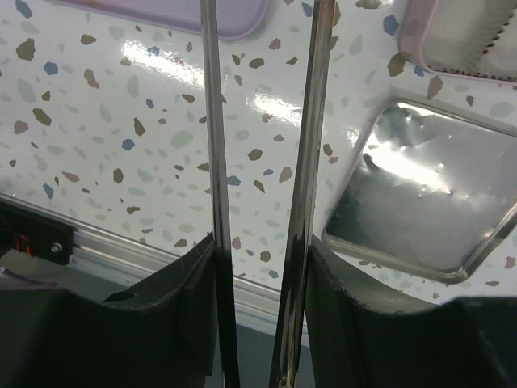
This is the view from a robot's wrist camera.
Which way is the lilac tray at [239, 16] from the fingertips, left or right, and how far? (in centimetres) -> 2.1 left
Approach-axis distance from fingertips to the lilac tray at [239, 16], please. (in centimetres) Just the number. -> 20.9
